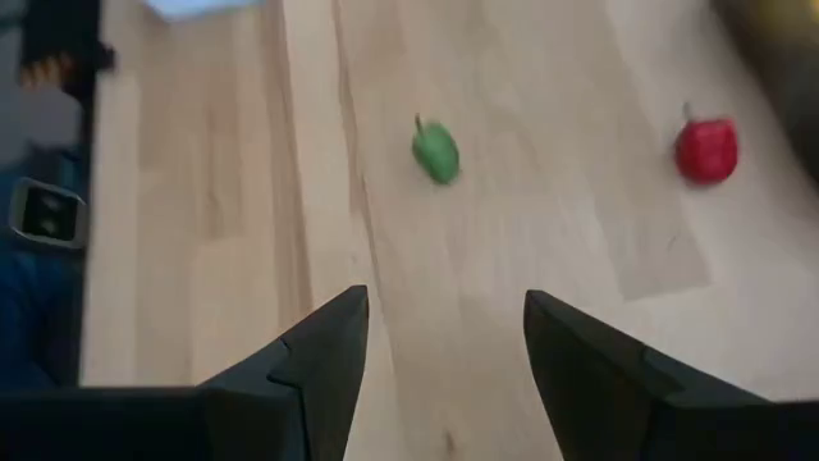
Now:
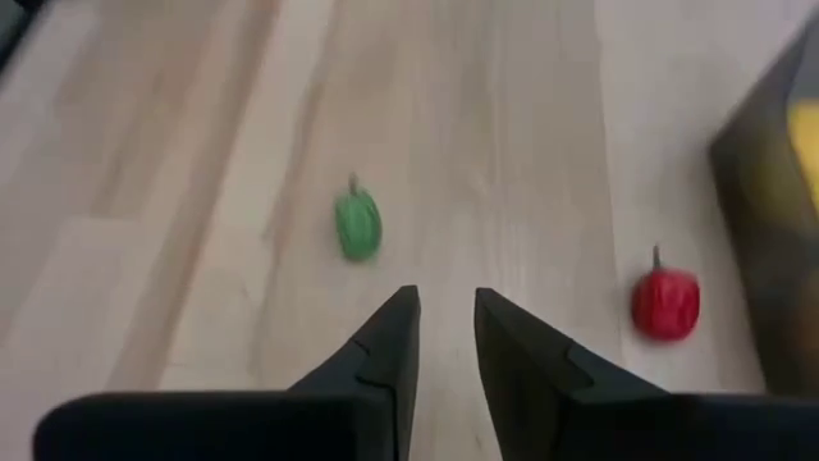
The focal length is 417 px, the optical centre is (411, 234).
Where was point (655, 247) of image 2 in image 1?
[685, 104]
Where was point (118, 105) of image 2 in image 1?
[189, 146]
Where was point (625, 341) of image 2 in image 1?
[680, 194]
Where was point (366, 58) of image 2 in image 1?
[376, 31]
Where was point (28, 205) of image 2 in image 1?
[158, 248]
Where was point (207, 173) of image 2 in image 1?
[284, 175]
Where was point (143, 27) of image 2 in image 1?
[179, 74]
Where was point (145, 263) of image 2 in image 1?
[266, 261]
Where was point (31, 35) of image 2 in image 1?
[97, 115]
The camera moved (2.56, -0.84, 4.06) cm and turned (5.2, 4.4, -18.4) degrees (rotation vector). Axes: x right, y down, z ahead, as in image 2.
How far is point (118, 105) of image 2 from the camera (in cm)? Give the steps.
Same point in image 1: (189, 146)
Lens distortion: small
Without the rotation = (189, 146) rotated by (-5.2, -4.4, 18.4) degrees = (187, 110)
Parallax in x = 187 − 118 = 69 px
Pixels from centre = 187 − 411 = -224 px
Depth = (focal length × move right − pixels from centre × move ahead) ÷ parallax = (417 × 2.56 − (-224) × 4.06) ÷ 69 = (1067.52 − (-909.44)) ÷ 69 = 1976.96 ÷ 69 = 28.7 cm
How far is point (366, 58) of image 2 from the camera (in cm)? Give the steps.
Same point in image 1: (376, 31)
Lens distortion: small
Without the rotation = (376, 31) rotated by (-5.2, -4.4, 18.4) degrees = (404, 69)
Parallax in x = 404 − 366 = 38 px
Pixels from centre = 404 − 411 = -7 px
Depth = (focal length × move right − pixels from centre × move ahead) ÷ parallax = (417 × 2.56 − (-7) × 4.06) ÷ 38 = (1067.52 − (-28.42)) ÷ 38 = 1095.94 ÷ 38 = 28.8 cm
